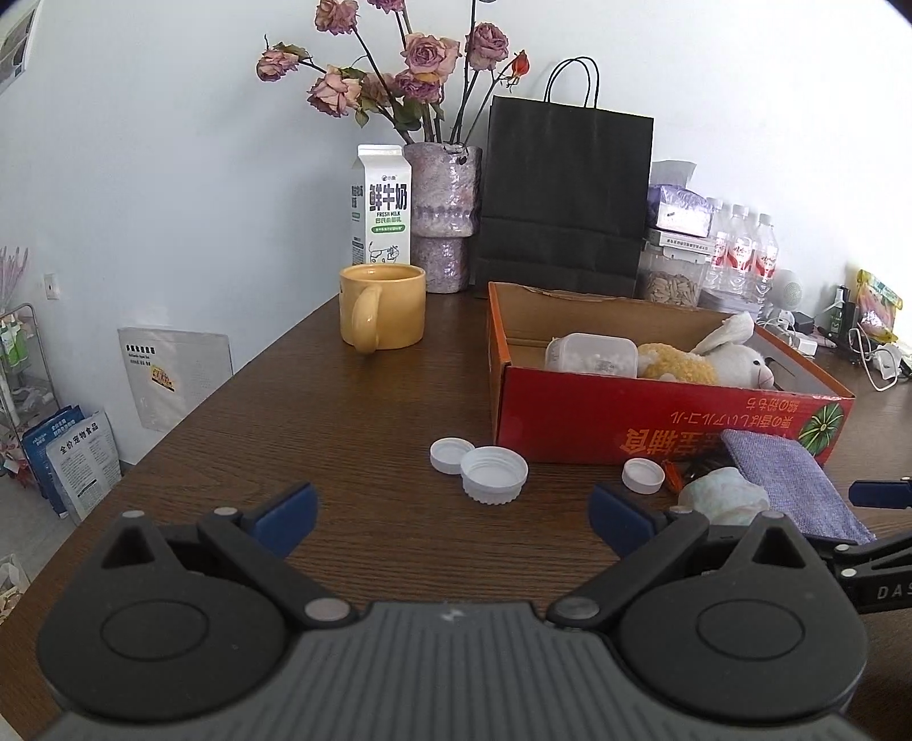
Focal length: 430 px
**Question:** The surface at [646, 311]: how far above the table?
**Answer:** 0.055 m

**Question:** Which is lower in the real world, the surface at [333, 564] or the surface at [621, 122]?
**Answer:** the surface at [333, 564]

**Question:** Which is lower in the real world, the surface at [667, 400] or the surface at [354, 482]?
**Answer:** the surface at [354, 482]

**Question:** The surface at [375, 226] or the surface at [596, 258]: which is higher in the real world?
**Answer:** the surface at [375, 226]

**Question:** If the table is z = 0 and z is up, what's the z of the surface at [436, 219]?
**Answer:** 0.120 m

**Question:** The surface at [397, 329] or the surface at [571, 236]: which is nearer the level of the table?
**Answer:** the surface at [397, 329]

